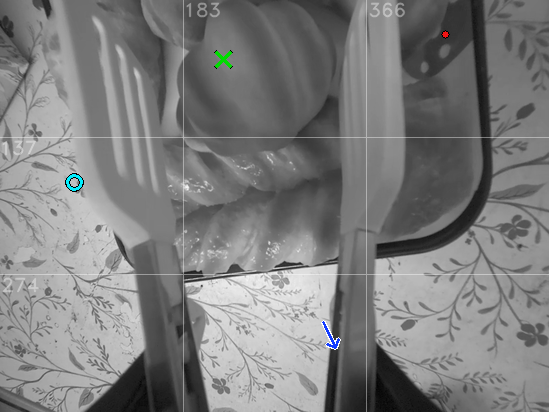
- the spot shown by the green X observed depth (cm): 9.2
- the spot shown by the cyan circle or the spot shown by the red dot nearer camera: spot shown by the red dot
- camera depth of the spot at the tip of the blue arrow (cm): 6.6
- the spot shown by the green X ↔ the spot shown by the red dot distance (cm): 13.3
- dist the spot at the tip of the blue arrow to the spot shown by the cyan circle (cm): 24.7
